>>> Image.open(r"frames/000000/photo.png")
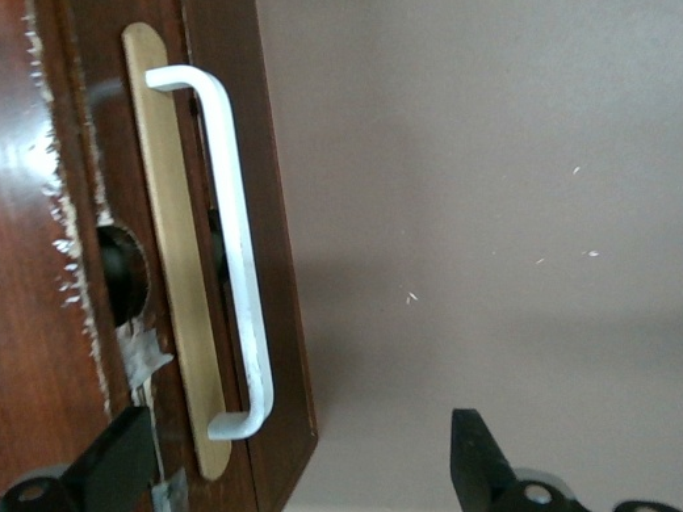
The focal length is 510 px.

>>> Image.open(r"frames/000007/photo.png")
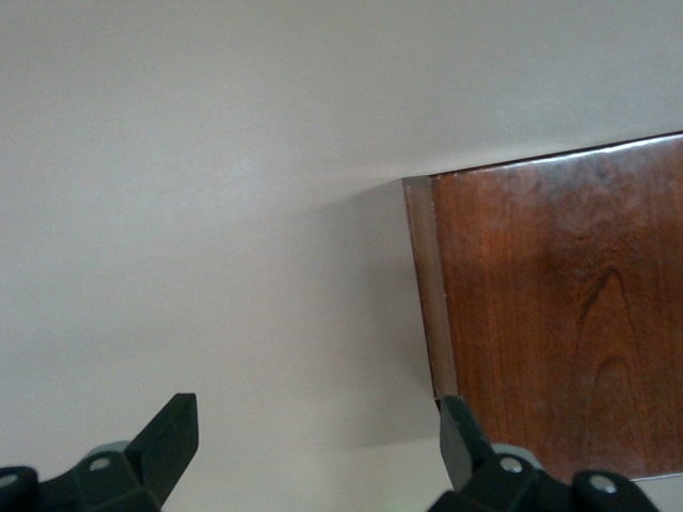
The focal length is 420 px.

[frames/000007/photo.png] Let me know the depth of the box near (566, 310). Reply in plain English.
About 39.4 cm from the camera.
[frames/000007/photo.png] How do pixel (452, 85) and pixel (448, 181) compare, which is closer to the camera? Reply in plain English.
Pixel (448, 181) is closer to the camera.
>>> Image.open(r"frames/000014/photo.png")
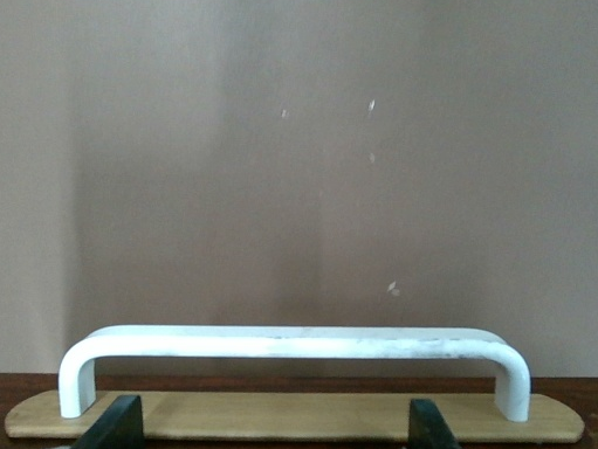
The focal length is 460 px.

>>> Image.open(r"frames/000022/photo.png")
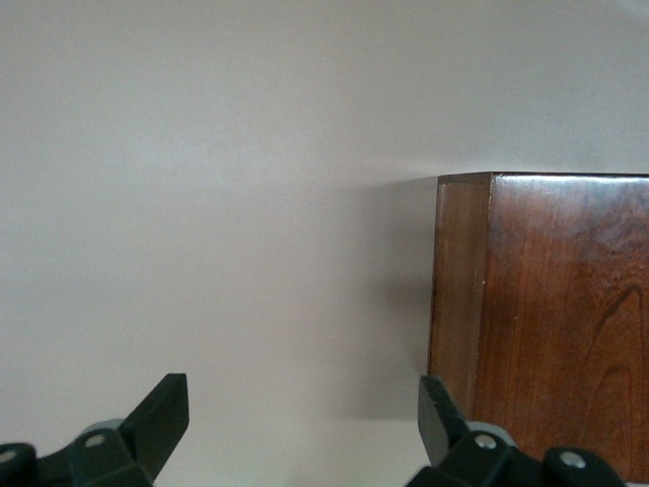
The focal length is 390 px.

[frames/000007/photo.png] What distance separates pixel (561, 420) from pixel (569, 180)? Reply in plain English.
I'd say 23.9 cm.
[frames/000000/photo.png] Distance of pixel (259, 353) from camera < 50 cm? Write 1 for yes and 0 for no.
1
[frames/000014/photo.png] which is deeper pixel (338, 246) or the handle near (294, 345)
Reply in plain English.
pixel (338, 246)
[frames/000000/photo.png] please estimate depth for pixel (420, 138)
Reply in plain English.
Depth: 34.5 cm.
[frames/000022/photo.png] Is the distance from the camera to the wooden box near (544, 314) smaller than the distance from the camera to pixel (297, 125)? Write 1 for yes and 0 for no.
1
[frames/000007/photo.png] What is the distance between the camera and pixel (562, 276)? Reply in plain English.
The depth is 38.8 cm.
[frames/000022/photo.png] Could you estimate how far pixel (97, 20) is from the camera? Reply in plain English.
It's 58.4 cm away.
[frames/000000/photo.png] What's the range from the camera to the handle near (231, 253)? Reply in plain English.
Close to 22.5 cm.
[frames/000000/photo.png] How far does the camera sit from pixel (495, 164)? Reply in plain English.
About 33.7 cm.
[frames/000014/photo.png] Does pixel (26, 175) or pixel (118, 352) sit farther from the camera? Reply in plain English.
Probably pixel (26, 175).
